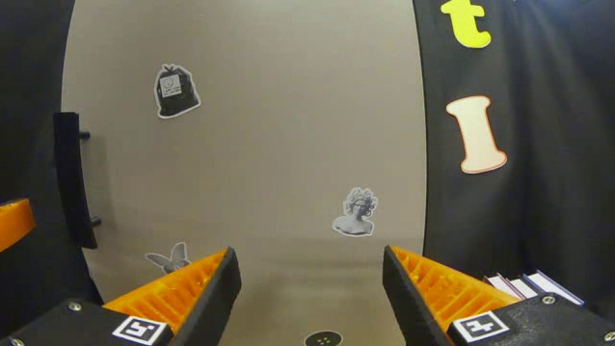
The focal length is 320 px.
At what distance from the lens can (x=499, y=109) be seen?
883 mm

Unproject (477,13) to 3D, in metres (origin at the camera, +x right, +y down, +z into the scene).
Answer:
(0.707, -0.694, 0.954)

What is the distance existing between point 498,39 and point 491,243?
85.3 cm

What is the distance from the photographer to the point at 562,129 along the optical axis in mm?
722

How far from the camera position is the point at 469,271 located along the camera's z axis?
2.788 feet

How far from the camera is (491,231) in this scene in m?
0.842

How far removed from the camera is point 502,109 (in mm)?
881

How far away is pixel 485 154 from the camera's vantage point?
86.9 cm

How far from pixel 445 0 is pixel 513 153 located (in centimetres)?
76.1

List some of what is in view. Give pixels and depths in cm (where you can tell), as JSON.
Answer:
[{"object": "books", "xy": [529, 285], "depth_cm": 39.4}, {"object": "handle", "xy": [71, 179]}, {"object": "sticker-covered door", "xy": [250, 97]}]

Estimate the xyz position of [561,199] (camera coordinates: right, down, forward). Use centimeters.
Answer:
(75.7, 14.1, 69.8)

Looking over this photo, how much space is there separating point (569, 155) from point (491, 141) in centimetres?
28.1

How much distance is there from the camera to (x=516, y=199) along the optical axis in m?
0.831

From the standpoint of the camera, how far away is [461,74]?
0.940 m
